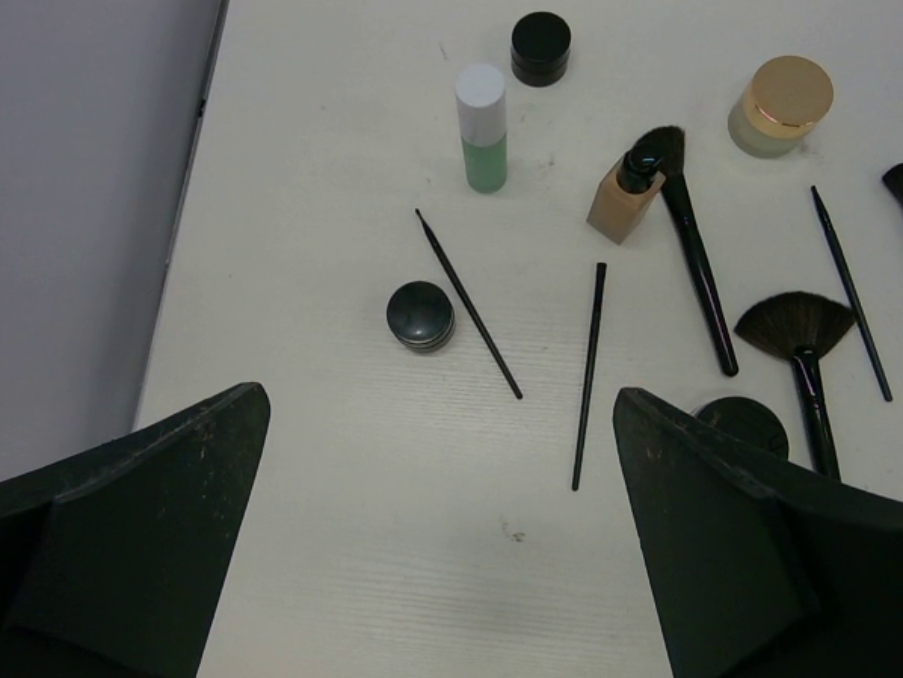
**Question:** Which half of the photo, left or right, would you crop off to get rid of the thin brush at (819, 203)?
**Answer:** right

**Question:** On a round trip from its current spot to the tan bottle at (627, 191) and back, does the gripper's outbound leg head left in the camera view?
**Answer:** no

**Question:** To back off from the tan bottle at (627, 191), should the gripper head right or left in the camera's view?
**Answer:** left

